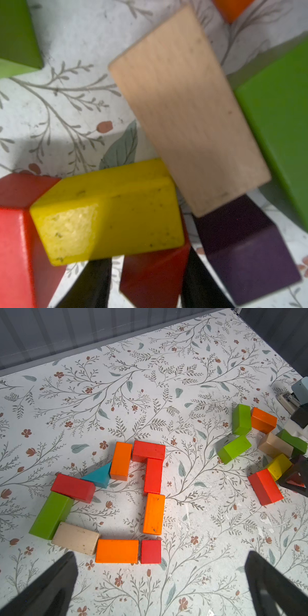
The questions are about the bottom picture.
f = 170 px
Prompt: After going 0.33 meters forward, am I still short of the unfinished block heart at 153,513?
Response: No

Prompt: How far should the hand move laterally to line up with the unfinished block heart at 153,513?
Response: Left 0.011 meters

